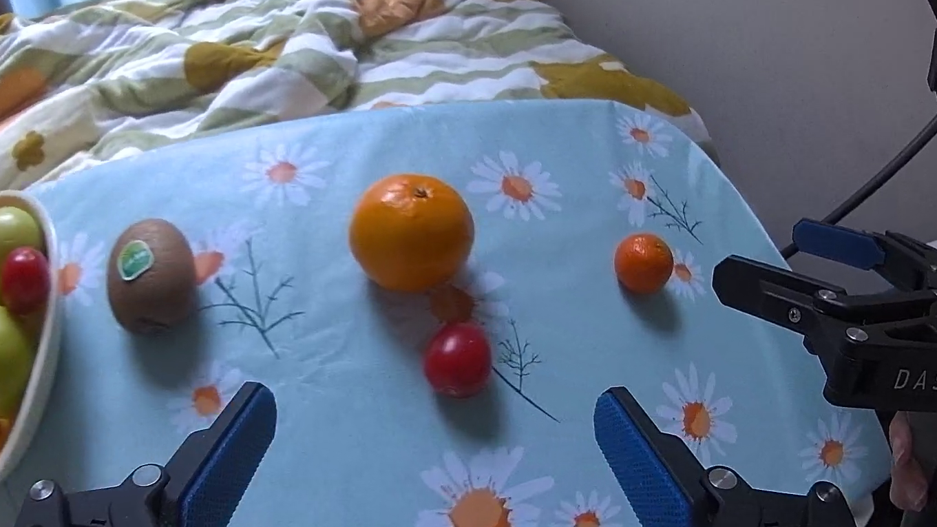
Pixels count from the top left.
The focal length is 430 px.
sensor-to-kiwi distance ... 15.9 centimetres.
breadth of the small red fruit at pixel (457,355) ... 2.9 centimetres.
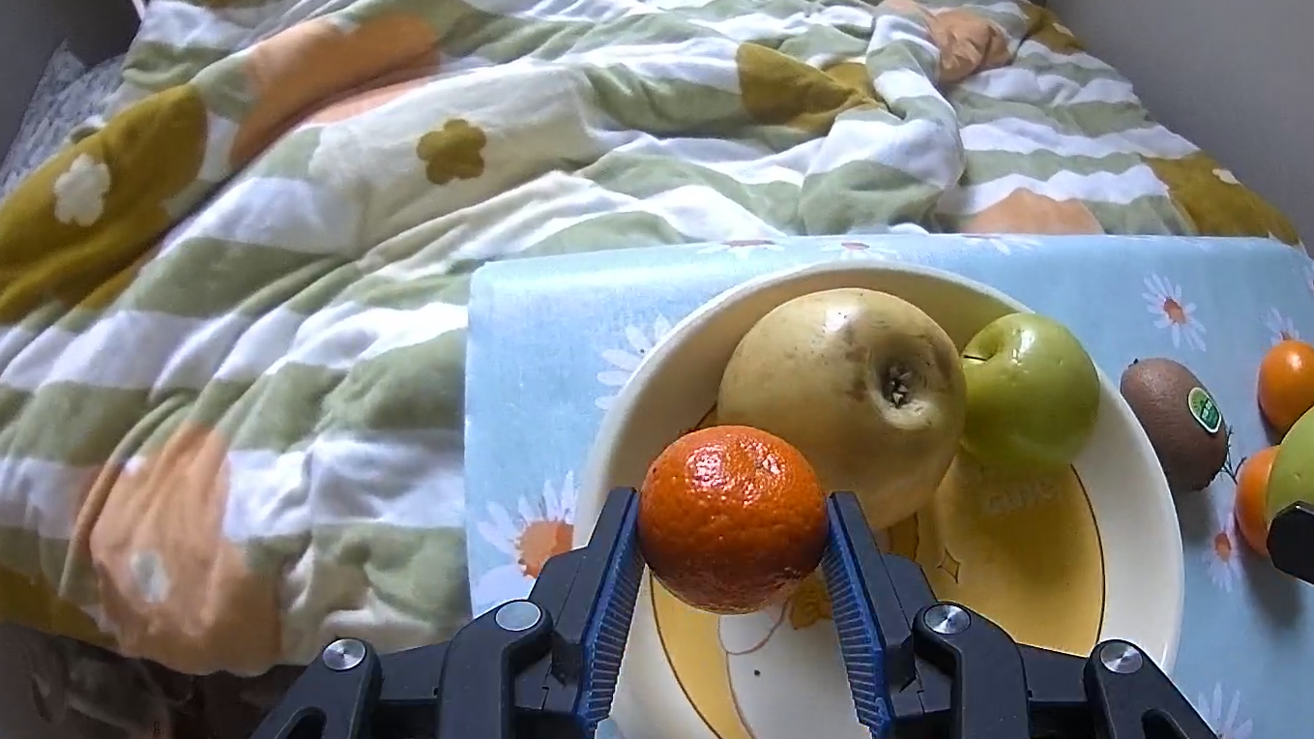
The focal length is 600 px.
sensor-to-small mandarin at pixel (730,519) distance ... 10.0 centimetres.
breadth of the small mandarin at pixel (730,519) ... 3.5 centimetres.
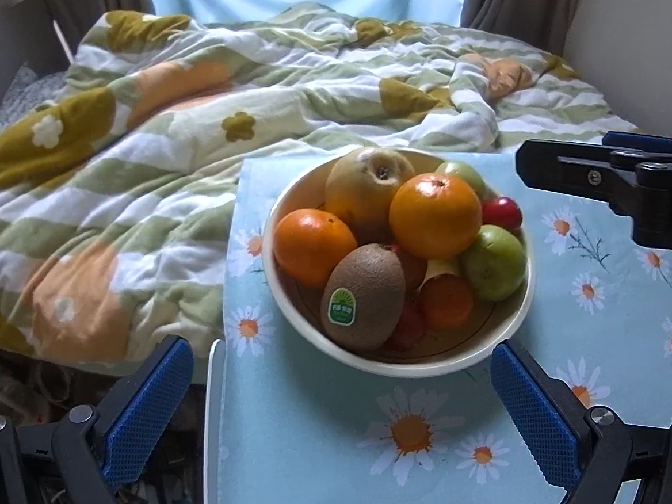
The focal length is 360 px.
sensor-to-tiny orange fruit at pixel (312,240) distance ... 21.8 centimetres.
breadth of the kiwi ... 4.6 centimetres.
